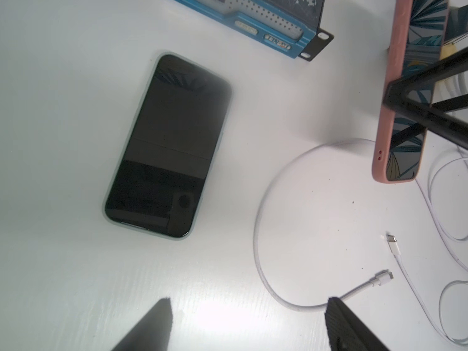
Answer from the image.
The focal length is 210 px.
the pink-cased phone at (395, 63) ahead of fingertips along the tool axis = 13 centimeters
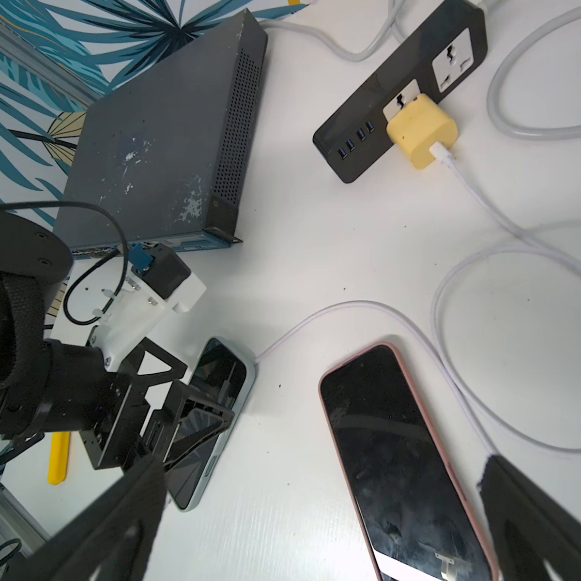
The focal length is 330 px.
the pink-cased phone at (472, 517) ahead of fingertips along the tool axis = 6 centimeters
